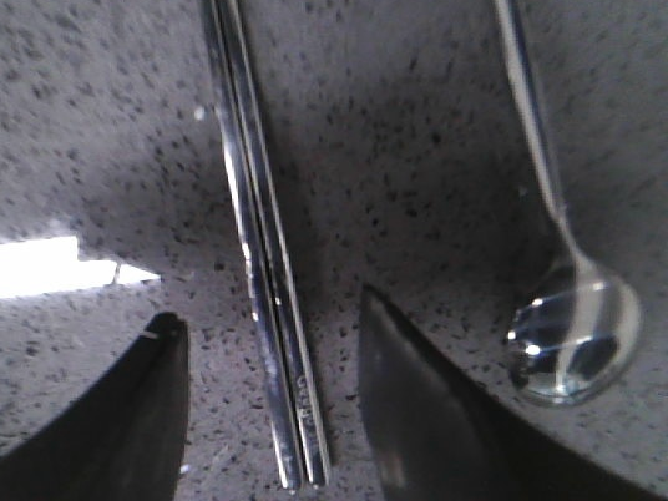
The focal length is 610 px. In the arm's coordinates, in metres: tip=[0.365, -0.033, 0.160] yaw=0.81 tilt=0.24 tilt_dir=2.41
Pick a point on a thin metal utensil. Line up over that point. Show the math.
Thin metal utensil: pixel (298, 431)
Where the gripper would land: (280, 284)
Offset right in the picture ≈ 0.004 m
Offset up in the picture ≈ -0.042 m
Picture right, in the arm's axes = (cos(yaw), sin(yaw)) = (cos(0.81), sin(0.81)) = (0.689, 0.724)
Picture up, in the arm's axes = (-sin(yaw), cos(yaw)) = (-0.724, 0.689)
Move = offset right × picture right + offset up × picture up = 0.004 × (0.689, 0.724) + (-0.042) × (-0.724, 0.689) = (0.033, -0.026) m
New position = tip + move = (0.365, -0.033) + (0.033, -0.026) = (0.398, -0.059) m
Distance to move = √(0.033² + (-0.026)²) = 0.042 m
Already lined up (within 0.02 m)? 0.042 ≥ 0.02, so no
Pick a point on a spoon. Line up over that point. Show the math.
Spoon: pixel (572, 338)
Where the gripper would land: (280, 284)
Offset right in the picture ≈ 0.080 m
Offset up in the picture ≈ -0.017 m
Picture right, in the arm's axes = (cos(yaw), sin(yaw)) = (cos(0.81), sin(0.81)) = (0.689, 0.724)
Picture up, in the arm's axes = (-sin(yaw), cos(yaw)) = (-0.724, 0.689)
Move = offset right × picture right + offset up × picture up = 0.080 × (0.689, 0.724) + (-0.017) × (-0.724, 0.689) = (0.067, 0.046) m
New position = tip + move = (0.365, -0.033) + (0.067, 0.046) = (0.432, 0.013) m
Distance to move = √(0.067² + 0.046²) = 0.081 m
Already lined up (within 0.02 m)? 0.081 ≥ 0.02, so no
